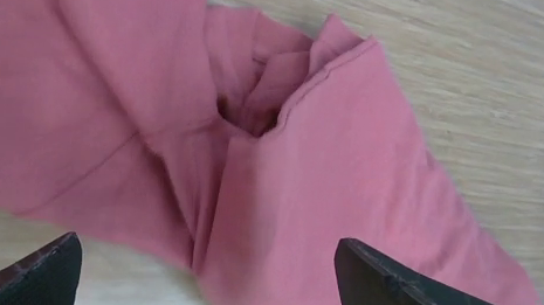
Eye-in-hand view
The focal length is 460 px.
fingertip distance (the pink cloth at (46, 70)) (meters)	0.135
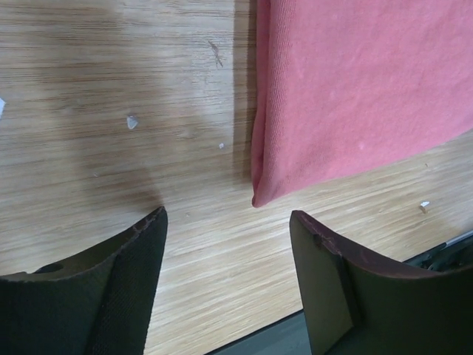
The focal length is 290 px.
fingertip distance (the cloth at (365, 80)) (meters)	0.105
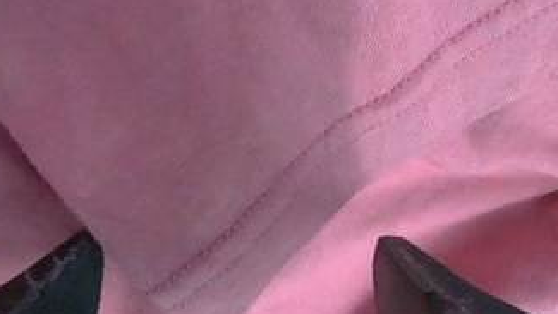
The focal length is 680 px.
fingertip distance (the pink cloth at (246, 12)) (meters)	0.051
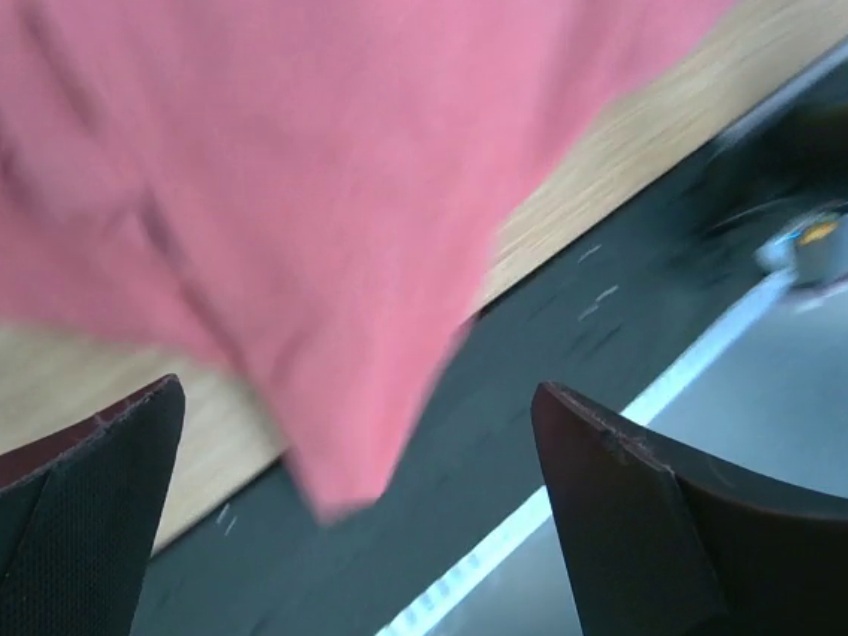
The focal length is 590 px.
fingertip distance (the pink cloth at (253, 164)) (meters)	0.125
